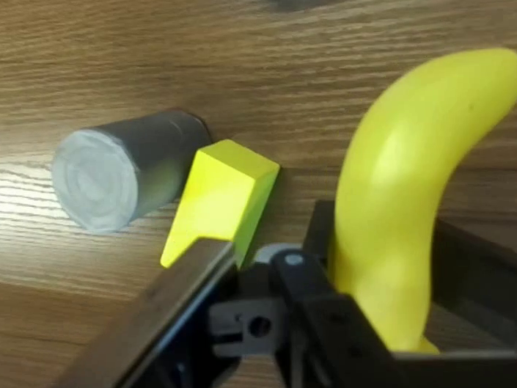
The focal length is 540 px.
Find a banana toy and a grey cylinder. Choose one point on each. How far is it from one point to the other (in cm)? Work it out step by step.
Banana toy: pixel (404, 156), depth: about 14.0 cm
Grey cylinder: pixel (133, 166), depth: about 20.9 cm
Gap across the image: about 9.0 cm
Depth gap = 20.9 - 14.0 = 6.9 cm
Total distance = sqrt(gap across the image^2 + depth gap^2) = sqrt(9.0^2 + 6.9^2) = 11.3 cm
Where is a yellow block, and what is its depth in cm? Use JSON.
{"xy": [213, 196], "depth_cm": 23.5}
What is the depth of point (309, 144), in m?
0.249
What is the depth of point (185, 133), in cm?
24.9
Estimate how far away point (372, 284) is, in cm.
14.2
